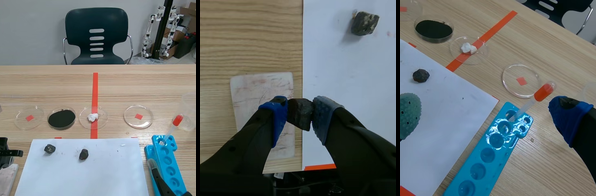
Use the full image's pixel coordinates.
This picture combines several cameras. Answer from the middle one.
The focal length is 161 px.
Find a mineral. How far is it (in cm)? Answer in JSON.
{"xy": [298, 112], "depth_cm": 14.1}
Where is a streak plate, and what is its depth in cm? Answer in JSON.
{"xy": [260, 95], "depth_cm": 16.2}
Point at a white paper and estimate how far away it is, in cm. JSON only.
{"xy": [354, 73], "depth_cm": 17.3}
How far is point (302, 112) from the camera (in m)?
0.138
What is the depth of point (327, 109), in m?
0.122
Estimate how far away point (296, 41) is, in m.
0.158
